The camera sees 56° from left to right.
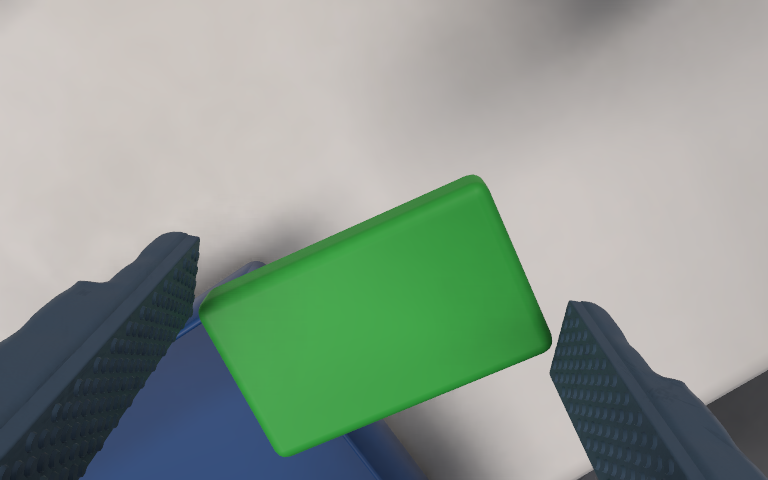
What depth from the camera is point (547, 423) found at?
1.328 ft

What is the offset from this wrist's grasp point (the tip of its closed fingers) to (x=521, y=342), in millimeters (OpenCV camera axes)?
(40, 10, -1)

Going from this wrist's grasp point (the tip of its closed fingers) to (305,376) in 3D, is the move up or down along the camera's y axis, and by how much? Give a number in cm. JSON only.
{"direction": "down", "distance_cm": 2.0}

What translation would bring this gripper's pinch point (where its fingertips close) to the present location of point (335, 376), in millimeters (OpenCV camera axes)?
(-13, 20, 2)

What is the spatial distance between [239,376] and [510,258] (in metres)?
0.085

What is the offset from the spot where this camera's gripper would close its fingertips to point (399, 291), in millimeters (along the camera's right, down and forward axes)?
(6, -5, -5)

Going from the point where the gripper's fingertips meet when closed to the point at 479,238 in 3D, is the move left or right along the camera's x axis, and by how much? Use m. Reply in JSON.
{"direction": "right", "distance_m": 0.027}

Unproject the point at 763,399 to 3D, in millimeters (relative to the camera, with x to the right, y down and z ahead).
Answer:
(659, 277, 1260)

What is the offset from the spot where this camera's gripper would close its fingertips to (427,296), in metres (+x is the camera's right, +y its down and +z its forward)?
(0.013, -0.003, -0.005)

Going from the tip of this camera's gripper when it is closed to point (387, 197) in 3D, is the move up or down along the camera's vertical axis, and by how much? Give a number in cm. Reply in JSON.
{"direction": "up", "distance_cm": 4.1}

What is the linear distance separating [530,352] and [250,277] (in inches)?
3.27

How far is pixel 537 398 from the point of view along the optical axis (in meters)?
0.401

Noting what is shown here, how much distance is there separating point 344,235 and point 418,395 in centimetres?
5.1

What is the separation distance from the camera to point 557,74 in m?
0.353

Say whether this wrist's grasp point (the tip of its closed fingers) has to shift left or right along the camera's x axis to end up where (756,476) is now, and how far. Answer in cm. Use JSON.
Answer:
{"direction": "right", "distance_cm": 6.7}

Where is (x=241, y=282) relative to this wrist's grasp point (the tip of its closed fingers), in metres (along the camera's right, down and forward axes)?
(-0.040, -0.007, 0.001)

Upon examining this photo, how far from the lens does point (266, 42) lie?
1.149 feet

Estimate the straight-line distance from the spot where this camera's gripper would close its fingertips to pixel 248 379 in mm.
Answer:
44

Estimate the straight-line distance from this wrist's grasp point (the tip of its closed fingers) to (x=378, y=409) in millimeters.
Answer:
31

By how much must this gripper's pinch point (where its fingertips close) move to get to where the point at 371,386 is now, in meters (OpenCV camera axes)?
(-0.002, 0.023, 0.003)
